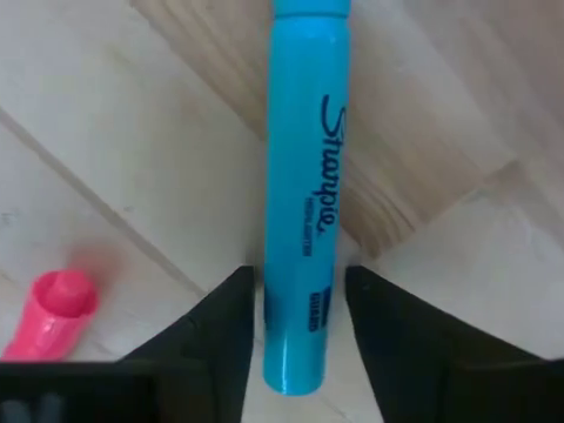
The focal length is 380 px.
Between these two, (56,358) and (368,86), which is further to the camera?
(56,358)

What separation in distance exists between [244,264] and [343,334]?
0.113ft

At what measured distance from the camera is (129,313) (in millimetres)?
107

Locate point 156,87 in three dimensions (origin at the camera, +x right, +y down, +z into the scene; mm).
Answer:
(-28, -27, 83)

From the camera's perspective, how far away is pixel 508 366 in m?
0.05

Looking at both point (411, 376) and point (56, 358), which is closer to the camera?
point (411, 376)

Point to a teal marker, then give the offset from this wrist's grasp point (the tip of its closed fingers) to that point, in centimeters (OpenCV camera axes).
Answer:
(307, 201), offset (-0.1, -2.1, -3.0)

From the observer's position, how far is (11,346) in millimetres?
99

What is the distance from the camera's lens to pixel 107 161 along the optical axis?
9.0cm

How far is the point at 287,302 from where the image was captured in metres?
0.09

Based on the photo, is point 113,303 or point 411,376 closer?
point 411,376

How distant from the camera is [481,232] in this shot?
3.69 inches

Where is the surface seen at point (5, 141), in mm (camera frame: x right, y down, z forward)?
(-67, -17, 89)

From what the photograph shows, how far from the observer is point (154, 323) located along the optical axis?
10.8cm

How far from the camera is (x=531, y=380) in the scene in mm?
43

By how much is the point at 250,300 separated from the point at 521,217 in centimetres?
6.7

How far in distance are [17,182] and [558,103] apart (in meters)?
0.13
